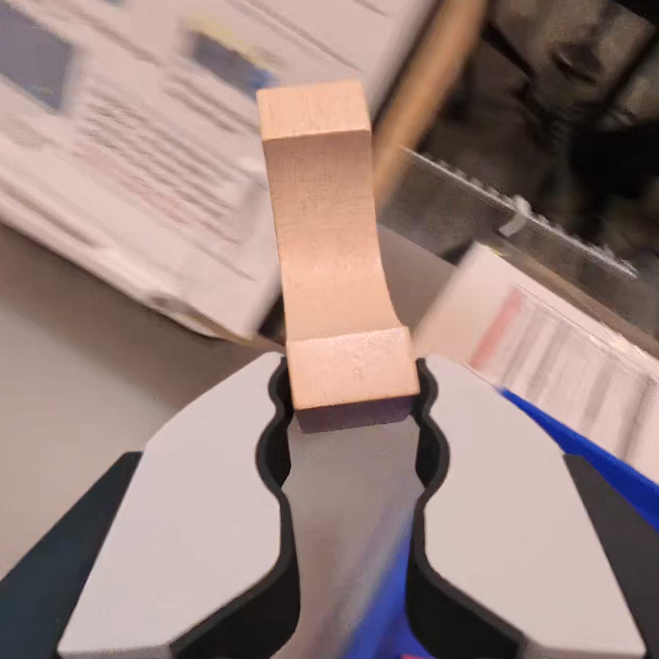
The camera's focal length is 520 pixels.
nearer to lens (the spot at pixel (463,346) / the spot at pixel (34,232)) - The spot at pixel (34,232).
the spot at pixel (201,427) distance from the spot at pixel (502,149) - 2.04 meters.
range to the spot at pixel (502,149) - 1.92 meters.
